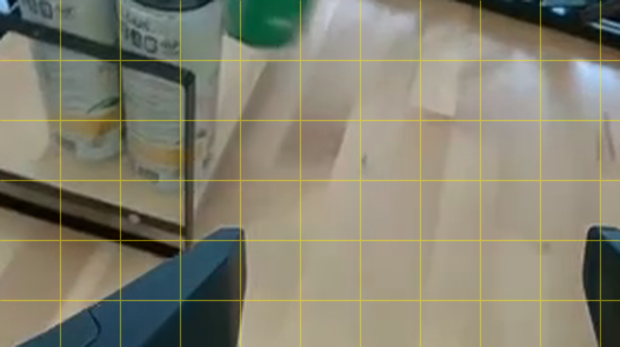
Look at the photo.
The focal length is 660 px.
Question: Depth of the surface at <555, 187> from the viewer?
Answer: 57.5 centimetres

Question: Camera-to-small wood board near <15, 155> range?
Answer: 45.2 centimetres

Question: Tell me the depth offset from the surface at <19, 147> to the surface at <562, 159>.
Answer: 14.1 centimetres

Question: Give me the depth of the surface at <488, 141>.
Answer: 59.6 centimetres

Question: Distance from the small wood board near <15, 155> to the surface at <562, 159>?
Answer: 45.6 centimetres

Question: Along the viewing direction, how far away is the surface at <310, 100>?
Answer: 59.5 centimetres

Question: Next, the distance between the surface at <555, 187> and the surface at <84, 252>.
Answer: 39.2 centimetres

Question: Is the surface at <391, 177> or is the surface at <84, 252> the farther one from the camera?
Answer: The surface at <391, 177>

